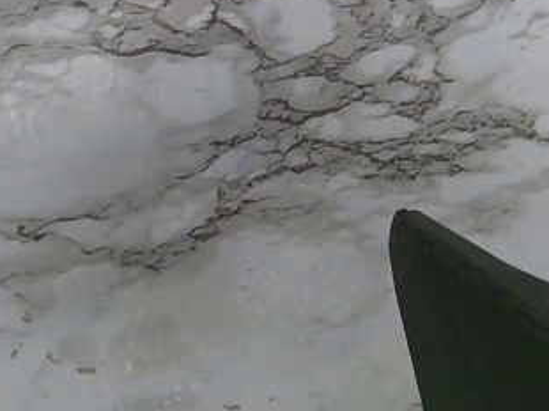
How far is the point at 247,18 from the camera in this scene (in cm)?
23.5

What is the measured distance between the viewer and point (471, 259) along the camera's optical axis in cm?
11.7

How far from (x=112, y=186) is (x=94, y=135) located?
0.019 meters

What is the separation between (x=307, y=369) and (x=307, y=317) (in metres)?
0.019

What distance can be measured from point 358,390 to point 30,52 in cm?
16.9

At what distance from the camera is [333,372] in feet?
0.867

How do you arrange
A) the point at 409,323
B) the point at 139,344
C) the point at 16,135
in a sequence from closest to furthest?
the point at 409,323
the point at 16,135
the point at 139,344

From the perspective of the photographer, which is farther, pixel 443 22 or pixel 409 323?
pixel 443 22

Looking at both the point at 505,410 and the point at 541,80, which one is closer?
the point at 505,410

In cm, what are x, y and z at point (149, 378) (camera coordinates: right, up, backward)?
(-4.5, -6.2, -25.4)

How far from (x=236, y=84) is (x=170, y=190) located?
0.044 m

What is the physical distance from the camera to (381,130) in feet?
0.820

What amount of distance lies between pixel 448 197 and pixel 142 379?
129mm

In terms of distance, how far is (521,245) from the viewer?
0.874ft

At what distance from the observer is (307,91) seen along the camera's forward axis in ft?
0.797

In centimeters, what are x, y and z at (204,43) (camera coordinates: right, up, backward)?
(-2.4, 5.6, -23.4)

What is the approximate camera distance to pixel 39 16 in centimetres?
22.4

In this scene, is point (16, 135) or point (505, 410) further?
point (16, 135)

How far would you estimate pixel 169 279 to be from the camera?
9.76 inches

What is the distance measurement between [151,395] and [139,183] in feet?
0.255

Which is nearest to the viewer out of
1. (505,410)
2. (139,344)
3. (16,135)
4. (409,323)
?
(505,410)

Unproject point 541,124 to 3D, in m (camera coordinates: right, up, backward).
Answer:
(0.096, 0.030, -0.259)

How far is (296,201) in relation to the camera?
0.820 feet
